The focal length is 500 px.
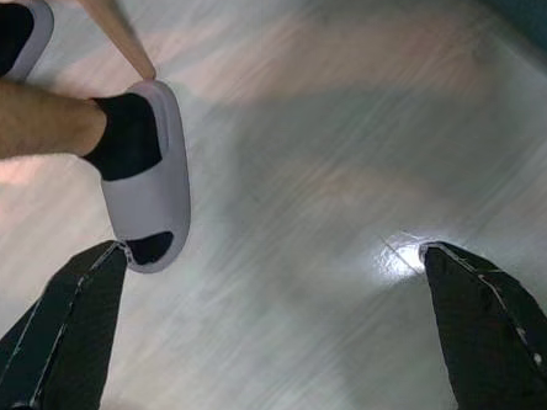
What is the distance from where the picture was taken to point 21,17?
69.8 cm

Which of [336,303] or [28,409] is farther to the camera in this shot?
[336,303]

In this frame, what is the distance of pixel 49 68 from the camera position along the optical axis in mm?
735

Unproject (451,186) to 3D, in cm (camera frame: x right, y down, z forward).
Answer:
(21.6, -2.3, 62.2)

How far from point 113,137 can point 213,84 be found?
0.163 m

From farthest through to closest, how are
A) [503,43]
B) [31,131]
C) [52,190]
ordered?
1. [52,190]
2. [503,43]
3. [31,131]

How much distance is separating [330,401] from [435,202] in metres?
0.285

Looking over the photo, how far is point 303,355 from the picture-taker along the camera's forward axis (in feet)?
2.151

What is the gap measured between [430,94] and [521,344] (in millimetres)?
597

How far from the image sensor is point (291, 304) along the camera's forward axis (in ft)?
2.159

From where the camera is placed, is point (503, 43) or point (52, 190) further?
point (52, 190)

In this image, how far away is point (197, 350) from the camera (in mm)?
680

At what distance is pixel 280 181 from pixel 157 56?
25.0 centimetres

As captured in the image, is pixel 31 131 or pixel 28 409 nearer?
pixel 28 409

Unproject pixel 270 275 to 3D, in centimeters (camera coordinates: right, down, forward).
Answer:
(-0.5, 9.2, 66.2)

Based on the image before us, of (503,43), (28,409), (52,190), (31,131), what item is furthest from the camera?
(52,190)

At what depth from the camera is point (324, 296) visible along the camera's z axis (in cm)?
65.1

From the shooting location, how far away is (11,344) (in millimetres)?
73

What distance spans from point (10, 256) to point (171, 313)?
10.91 inches

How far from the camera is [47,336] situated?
0.074 metres

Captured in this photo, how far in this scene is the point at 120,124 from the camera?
1.933 feet

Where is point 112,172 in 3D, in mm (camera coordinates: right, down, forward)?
(-197, -39, 604)

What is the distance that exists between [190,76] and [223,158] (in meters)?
0.123
